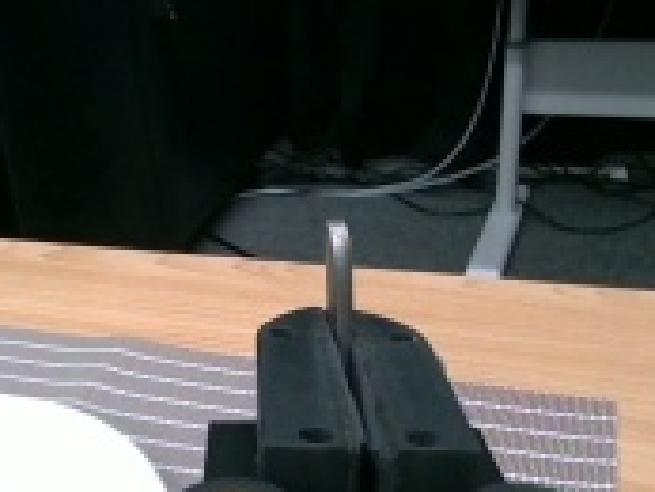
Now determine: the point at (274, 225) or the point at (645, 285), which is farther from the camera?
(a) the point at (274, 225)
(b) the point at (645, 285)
(a)
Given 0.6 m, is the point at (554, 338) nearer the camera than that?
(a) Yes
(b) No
(a)
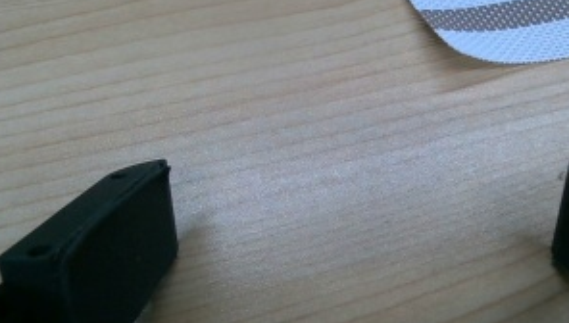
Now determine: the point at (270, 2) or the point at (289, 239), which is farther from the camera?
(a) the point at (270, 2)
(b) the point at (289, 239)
(a)
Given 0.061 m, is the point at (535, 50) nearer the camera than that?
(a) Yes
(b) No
(b)
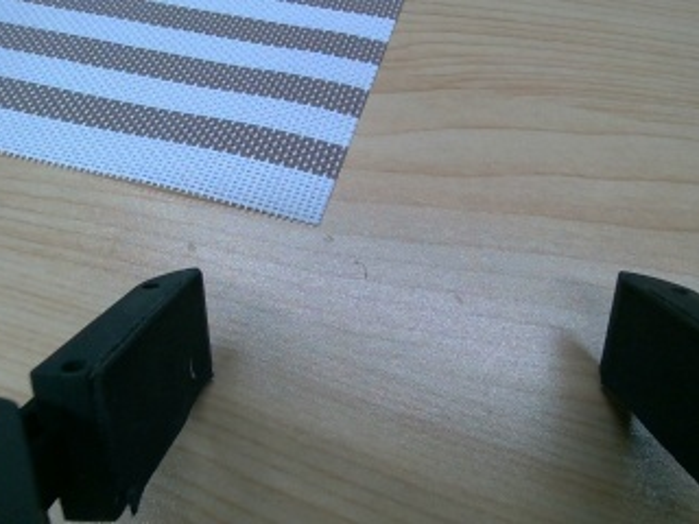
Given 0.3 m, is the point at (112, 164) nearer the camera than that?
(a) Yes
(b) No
(a)
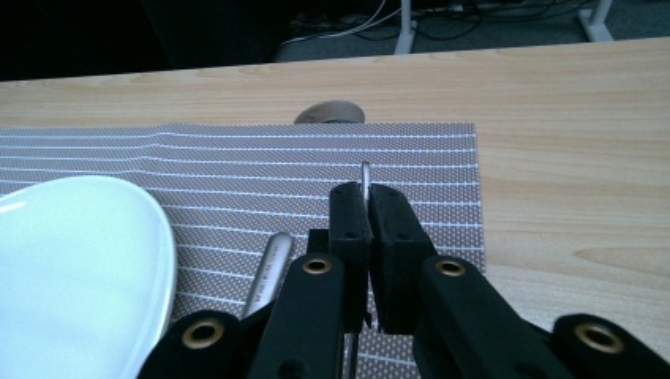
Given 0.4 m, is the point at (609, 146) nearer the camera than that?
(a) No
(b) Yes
(b)
